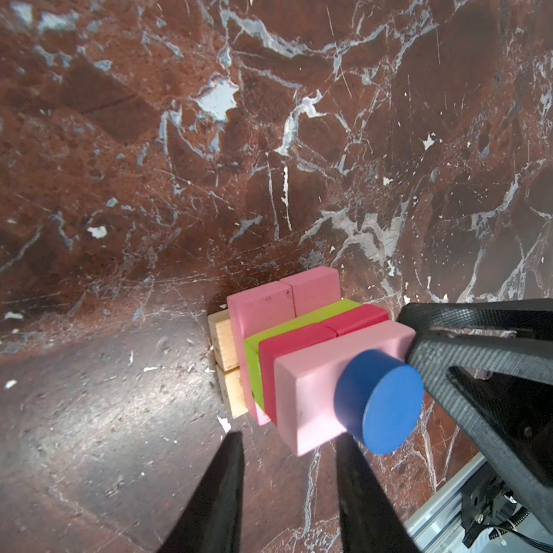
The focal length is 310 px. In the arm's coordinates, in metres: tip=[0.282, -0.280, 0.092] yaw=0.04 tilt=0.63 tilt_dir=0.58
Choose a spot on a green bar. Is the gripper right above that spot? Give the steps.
Green bar: pixel (308, 318)
Going straight down, the gripper lands at: (206, 357)
Gap right in the image ≈ 0.037 m
Gap up in the image ≈ 0.024 m
Image right, in the arm's axes = (cos(yaw), sin(yaw)) = (cos(0.04), sin(0.04)) = (0.999, 0.040)
Image up, in the arm's axes = (-sin(yaw), cos(yaw)) = (-0.040, 0.999)
Move = gap right * image right + gap up * image up = 0.037 * (0.999, 0.040) + 0.024 * (-0.040, 0.999) = (0.036, 0.025) m
Goal = tip + move = (0.282, -0.280) + (0.036, 0.025) = (0.318, -0.255) m
Distance to move = sqrt(0.036^2 + 0.025^2) = 0.044 m
Lined up (within 0.02 m)? 0.044 >= 0.02, so no
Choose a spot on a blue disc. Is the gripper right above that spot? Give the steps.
Blue disc: pixel (380, 402)
Going straight down, the gripper lands at: (206, 357)
Gap right in the image ≈ 0.028 m
Gap up in the image ≈ 0.012 m (as if seen from straight overhead; perspective puts the point's pixel below the landing spot)
Image right, in the arm's axes = (cos(yaw), sin(yaw)) = (cos(0.04), sin(0.04)) = (0.999, 0.040)
Image up, in the arm's axes = (-sin(yaw), cos(yaw)) = (-0.040, 0.999)
Move = gap right * image right + gap up * image up = 0.028 * (0.999, 0.040) + 0.012 * (-0.040, 0.999) = (0.027, 0.013) m
Goal = tip + move = (0.282, -0.280) + (0.027, 0.013) = (0.309, -0.267) m
Distance to move = sqrt(0.027^2 + 0.013^2) = 0.030 m
Lined up (within 0.02 m)? 0.030 >= 0.02, so no
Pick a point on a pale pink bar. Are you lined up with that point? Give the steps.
Pale pink bar: pixel (313, 383)
Going straight down, the gripper lands at: (206, 357)
Gap right in the image ≈ 0.014 m
Gap up in the image ≈ 0.015 m (as if seen from straight overhead; perspective puts the point's pixel below the landing spot)
Image right, in the arm's axes = (cos(yaw), sin(yaw)) = (cos(0.04), sin(0.04)) = (0.999, 0.040)
Image up, in the arm's axes = (-sin(yaw), cos(yaw)) = (-0.040, 0.999)
Move = gap right * image right + gap up * image up = 0.014 * (0.999, 0.040) + 0.015 * (-0.040, 0.999) = (0.013, 0.016) m
Goal = tip + move = (0.282, -0.280) + (0.013, 0.016) = (0.295, -0.264) m
Distance to move = sqrt(0.013^2 + 0.016^2) = 0.021 m
Lined up (within 0.02 m)? 0.021 >= 0.02, so no
